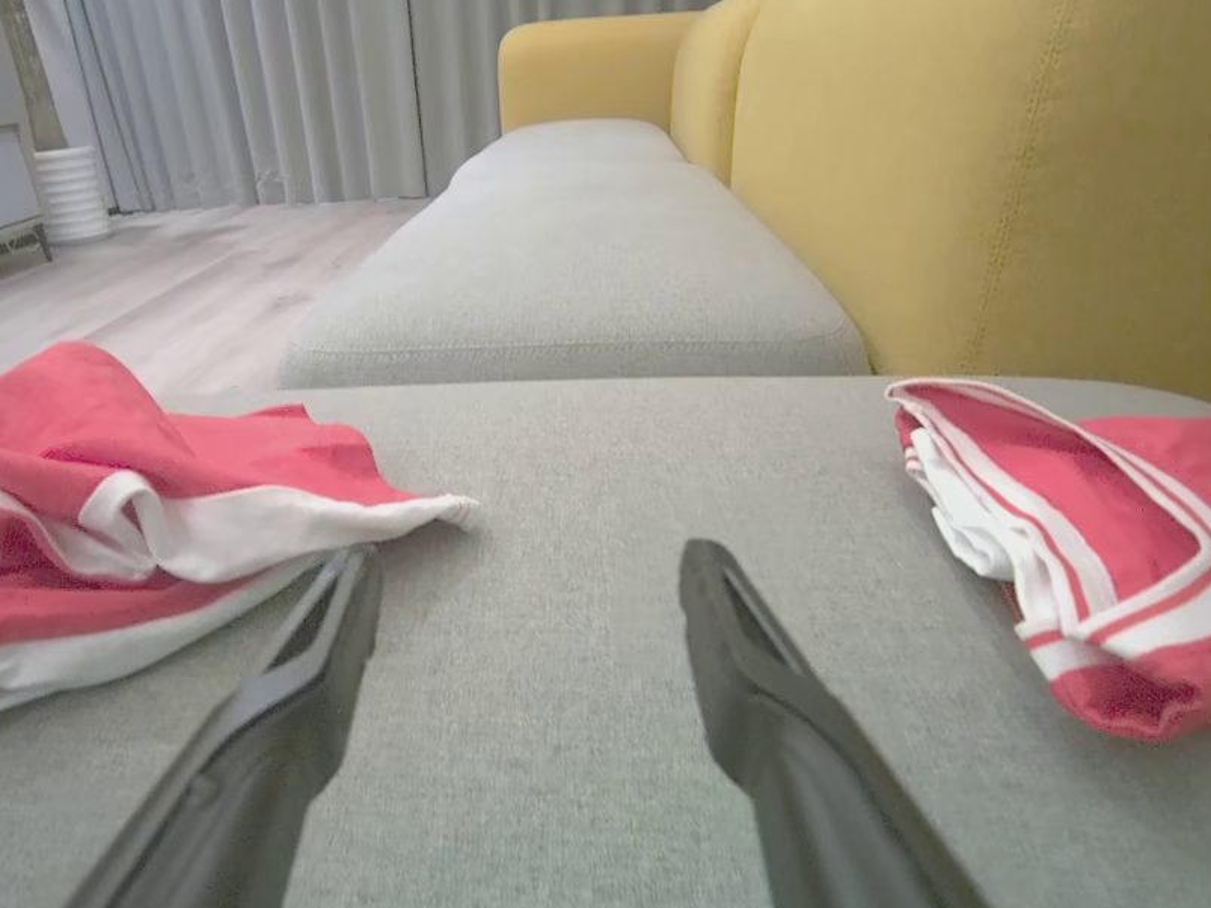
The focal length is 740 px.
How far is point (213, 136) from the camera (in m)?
3.668
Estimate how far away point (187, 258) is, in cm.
279.5
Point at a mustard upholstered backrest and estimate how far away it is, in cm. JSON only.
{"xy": [1092, 103], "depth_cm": 47.3}
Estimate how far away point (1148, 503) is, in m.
0.247
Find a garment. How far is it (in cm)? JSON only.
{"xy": [18, 548], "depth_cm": 23.4}
